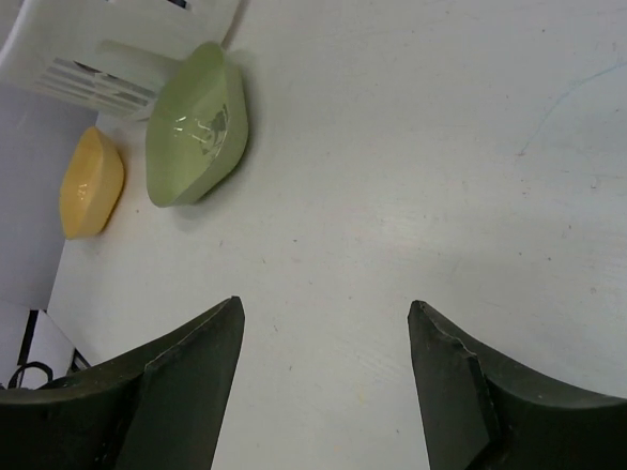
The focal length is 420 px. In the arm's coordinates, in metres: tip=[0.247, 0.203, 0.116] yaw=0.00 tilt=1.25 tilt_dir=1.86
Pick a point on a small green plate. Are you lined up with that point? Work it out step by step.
Small green plate: at (196, 138)
Going straight down, the gripper lands at: (456, 331)
Offset right in the image: about -0.272 m
Offset up in the image: about 0.215 m
Image right, in the arm's axes = (cos(yaw), sin(yaw)) = (cos(0.00), sin(0.00)) = (1.000, 0.000)
Image up, in the arm's axes = (-sin(yaw), cos(yaw)) = (0.000, 1.000)
Move = offset right * image right + offset up * image up = -0.272 * (1.000, 0.000) + 0.215 * (0.000, 1.000) = (-0.272, 0.215) m
Target = tip + move = (0.247, 0.203) + (-0.272, 0.215) = (-0.025, 0.418) m
Length of the move = sqrt((-0.272)^2 + 0.215^2) = 0.347 m
Lined up (within 0.02 m)? 0.347 >= 0.02, so no
